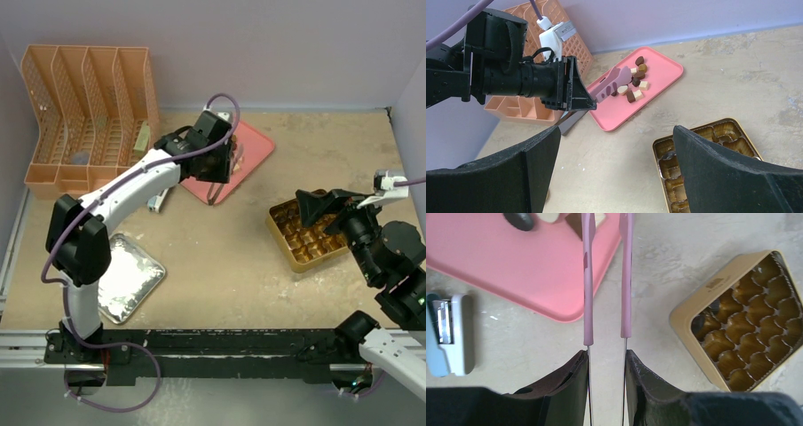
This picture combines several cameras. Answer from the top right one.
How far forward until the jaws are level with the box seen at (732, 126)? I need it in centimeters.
13.7cm ahead.

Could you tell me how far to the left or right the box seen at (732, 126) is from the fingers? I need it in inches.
Around 9.4in right.

